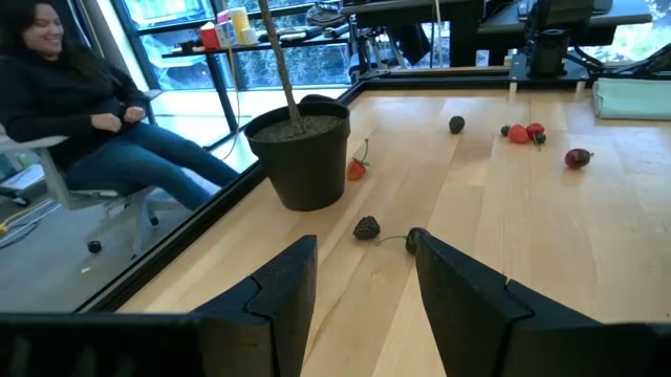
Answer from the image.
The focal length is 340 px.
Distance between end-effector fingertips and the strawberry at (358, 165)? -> The strawberry at (358, 165) is located 33.2 centimeters from the end effector's fingertips.
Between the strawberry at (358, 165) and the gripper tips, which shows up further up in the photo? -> The strawberry at (358, 165) is further up in the photo.
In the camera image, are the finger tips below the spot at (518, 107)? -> Yes.
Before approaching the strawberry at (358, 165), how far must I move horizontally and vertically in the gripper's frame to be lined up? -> The in-plane displacement from the gripper axis to the strawberry at (358, 165) amounts to 1.4 centimeters to the right and 6.2 centimeters down.
